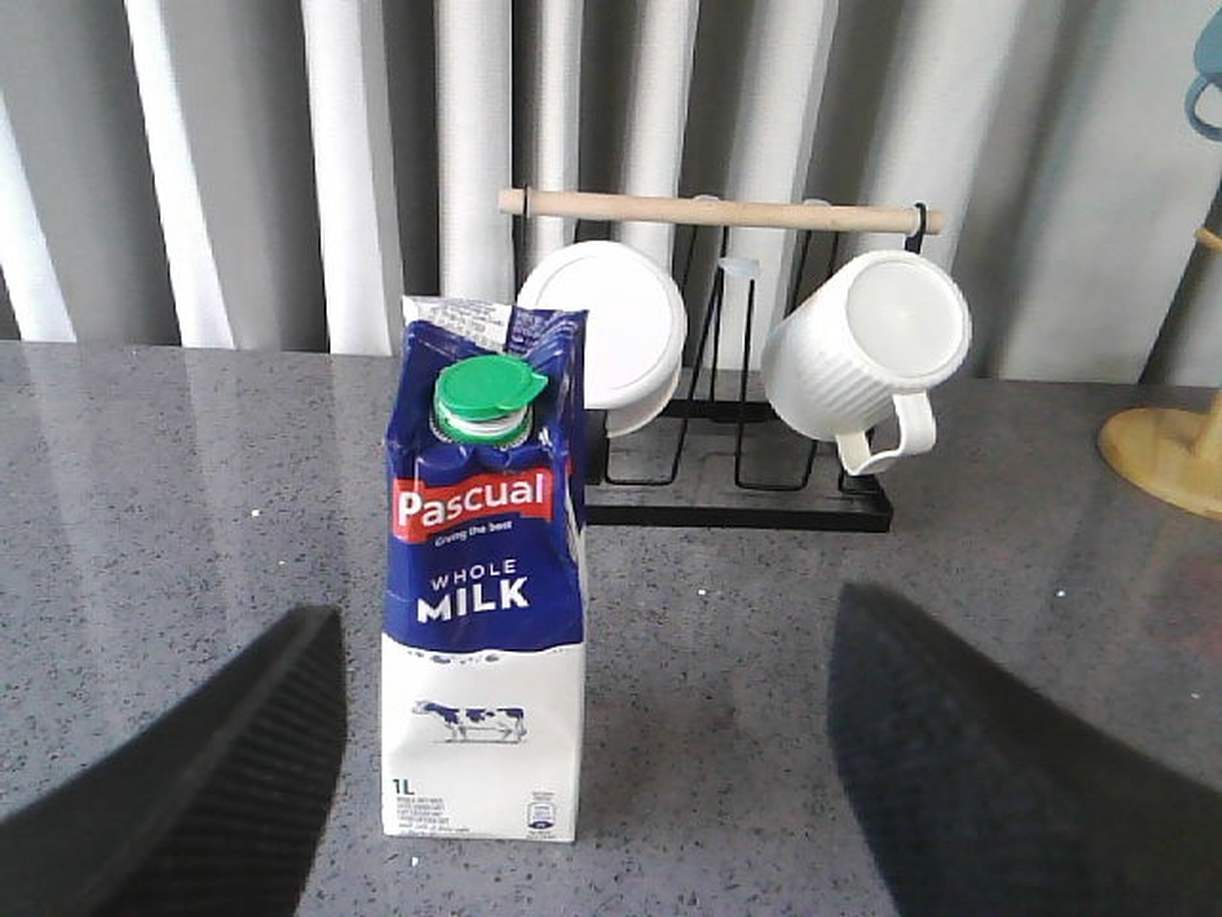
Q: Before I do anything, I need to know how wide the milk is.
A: about 0.063 m
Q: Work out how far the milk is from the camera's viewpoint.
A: about 0.304 m
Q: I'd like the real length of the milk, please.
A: about 0.205 m
